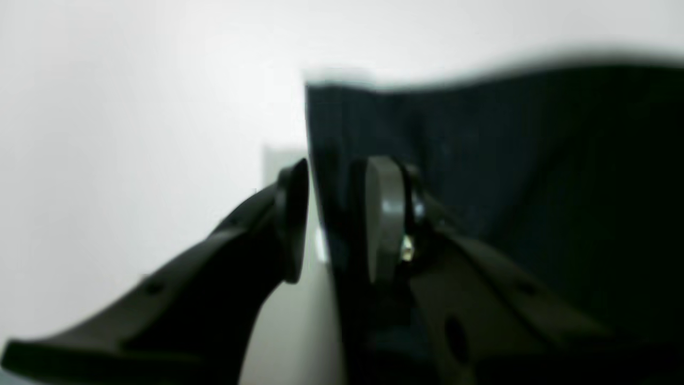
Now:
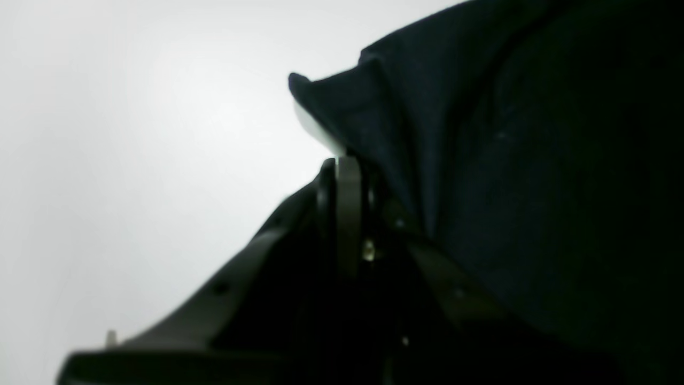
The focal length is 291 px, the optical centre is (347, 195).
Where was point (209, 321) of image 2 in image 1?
on the gripper
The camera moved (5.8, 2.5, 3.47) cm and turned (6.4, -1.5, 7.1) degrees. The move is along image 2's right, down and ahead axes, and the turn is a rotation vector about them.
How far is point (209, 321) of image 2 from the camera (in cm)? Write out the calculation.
In image 1: it moves with the camera, so can't triangulate
Estimated depth ≈ 5.3 cm
